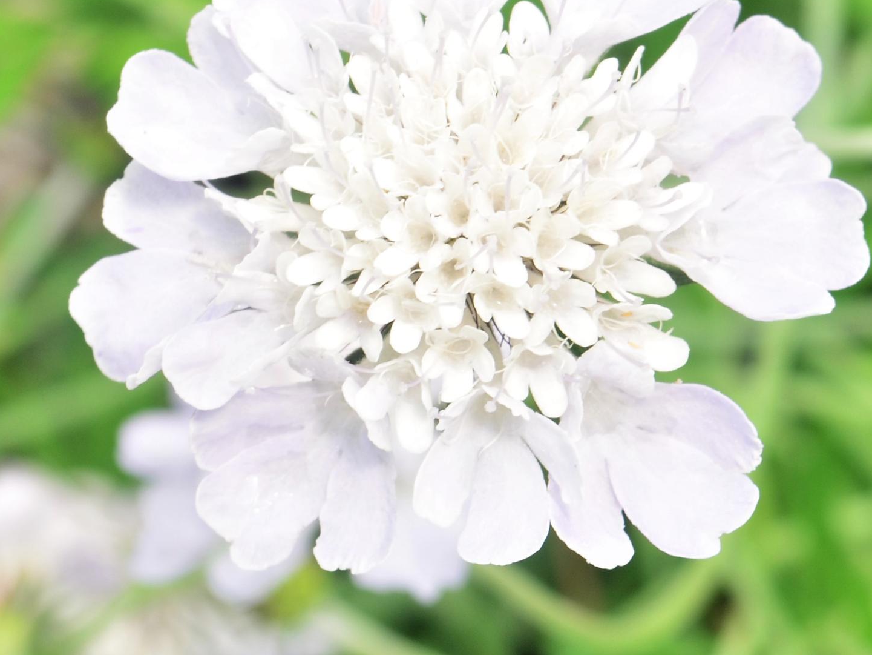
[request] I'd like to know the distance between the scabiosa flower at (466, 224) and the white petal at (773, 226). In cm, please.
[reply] Around 2.0 centimetres
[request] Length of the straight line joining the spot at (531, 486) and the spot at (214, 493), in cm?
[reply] Around 2.0 centimetres
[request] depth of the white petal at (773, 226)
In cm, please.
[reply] Around 10.5 centimetres
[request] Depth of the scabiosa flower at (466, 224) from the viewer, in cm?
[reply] Around 10.4 centimetres
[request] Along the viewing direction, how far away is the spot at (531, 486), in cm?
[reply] Around 10.3 centimetres
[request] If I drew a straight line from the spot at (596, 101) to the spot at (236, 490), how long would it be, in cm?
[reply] Around 3.4 centimetres
